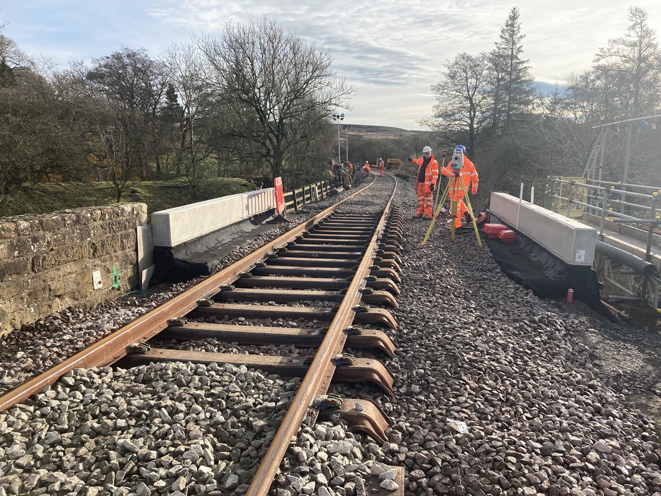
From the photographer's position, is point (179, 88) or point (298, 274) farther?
point (179, 88)

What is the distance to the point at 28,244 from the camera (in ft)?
15.5

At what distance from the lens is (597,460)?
9.18 ft

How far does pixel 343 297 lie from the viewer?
5105 millimetres

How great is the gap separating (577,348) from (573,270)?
2222 millimetres

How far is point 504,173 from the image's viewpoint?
34.6m

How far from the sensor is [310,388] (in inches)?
121

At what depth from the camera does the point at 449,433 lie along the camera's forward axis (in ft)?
9.66

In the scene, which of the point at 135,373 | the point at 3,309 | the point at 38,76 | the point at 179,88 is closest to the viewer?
the point at 135,373

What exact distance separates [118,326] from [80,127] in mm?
17990

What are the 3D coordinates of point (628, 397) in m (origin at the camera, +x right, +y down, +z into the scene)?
(2.45, 1.23, 3.77)

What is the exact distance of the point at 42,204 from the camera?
53.1 ft

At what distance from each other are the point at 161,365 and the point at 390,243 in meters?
5.90

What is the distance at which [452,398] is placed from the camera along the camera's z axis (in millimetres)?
3393

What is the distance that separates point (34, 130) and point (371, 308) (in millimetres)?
15540

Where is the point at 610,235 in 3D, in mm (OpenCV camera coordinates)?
(5801, -254, 9516)

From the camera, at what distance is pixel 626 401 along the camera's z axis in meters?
3.66

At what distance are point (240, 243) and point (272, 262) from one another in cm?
178

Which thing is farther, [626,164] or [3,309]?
[626,164]

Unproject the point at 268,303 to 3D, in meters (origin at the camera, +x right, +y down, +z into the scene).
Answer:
(-0.72, 0.65, 5.37)

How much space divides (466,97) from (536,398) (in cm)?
4453

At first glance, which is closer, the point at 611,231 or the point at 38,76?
the point at 611,231

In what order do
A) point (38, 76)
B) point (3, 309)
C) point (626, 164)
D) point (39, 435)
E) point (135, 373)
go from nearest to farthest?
point (39, 435) < point (135, 373) < point (3, 309) < point (626, 164) < point (38, 76)
